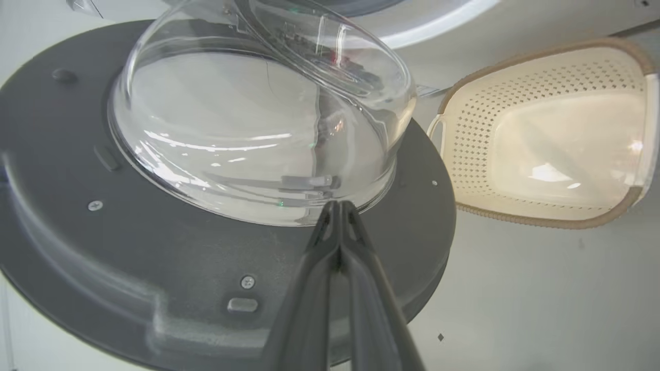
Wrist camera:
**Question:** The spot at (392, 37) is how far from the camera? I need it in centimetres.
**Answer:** 33.4cm

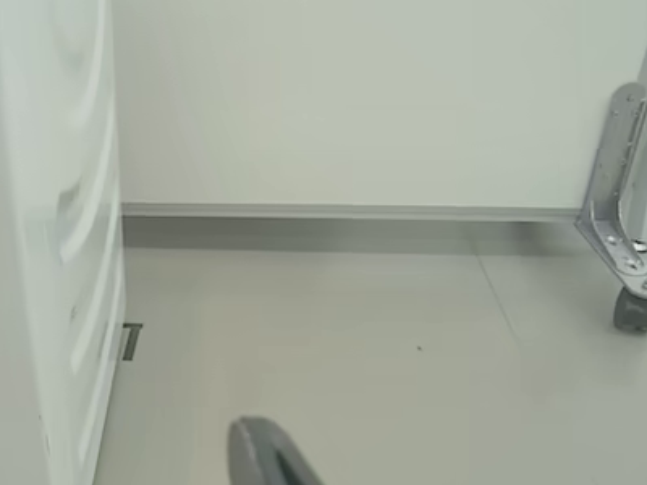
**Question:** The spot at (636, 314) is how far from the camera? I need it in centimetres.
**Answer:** 94.4cm

